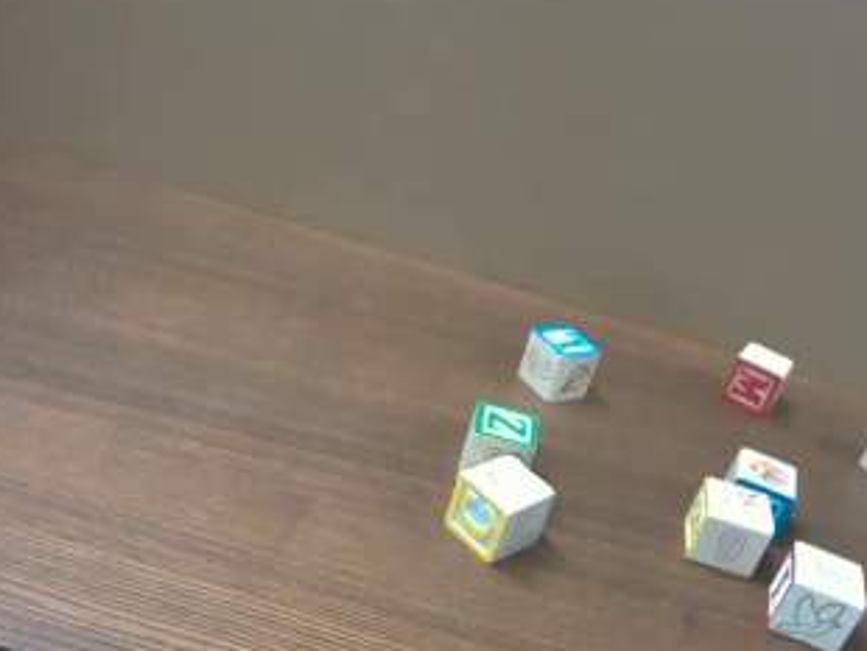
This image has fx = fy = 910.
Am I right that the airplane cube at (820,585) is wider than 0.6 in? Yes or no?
Yes.
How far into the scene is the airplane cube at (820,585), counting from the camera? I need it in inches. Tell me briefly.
The camera is 14.7 in from the airplane cube at (820,585).
